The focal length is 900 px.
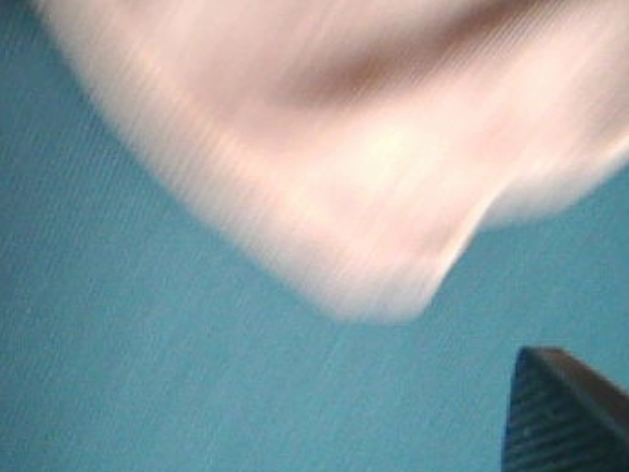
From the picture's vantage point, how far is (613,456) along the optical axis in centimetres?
9.7

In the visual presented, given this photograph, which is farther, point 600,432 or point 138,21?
point 138,21

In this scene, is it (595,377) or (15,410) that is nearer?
(595,377)

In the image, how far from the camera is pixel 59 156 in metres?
0.246

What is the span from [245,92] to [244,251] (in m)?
0.049

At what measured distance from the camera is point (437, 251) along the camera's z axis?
304 mm

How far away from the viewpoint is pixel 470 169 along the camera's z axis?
300 mm

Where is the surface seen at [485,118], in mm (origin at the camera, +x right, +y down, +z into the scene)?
(55, -38, 296)

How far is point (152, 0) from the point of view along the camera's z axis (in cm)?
24.2

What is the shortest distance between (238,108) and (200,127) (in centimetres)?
1.3

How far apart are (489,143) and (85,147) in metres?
0.132

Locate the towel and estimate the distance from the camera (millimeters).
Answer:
(395, 17), 272 millimeters

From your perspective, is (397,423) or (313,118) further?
(397,423)

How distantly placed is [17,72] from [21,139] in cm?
1.9

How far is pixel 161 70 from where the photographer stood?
9.82 inches

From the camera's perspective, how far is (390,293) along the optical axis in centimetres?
30.1

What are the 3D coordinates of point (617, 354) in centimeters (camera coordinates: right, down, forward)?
(11.1, 4.3, 34.9)

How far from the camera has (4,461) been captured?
0.265 m
